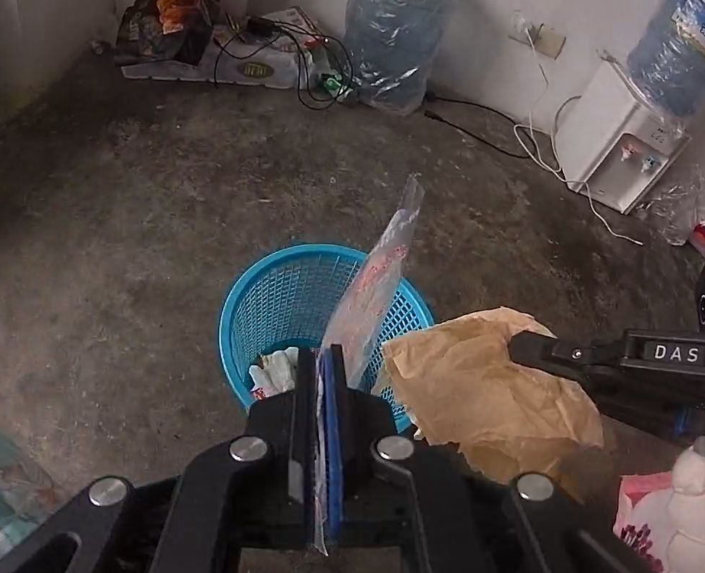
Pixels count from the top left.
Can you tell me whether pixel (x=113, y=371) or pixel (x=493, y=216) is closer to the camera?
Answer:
pixel (x=113, y=371)
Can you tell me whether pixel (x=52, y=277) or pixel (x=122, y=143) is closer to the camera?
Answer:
pixel (x=52, y=277)
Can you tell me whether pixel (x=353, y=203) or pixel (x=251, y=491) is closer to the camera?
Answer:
pixel (x=251, y=491)
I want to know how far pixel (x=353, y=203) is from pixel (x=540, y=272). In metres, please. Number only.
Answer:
0.460
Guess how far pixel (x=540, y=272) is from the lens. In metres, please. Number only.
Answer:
0.970
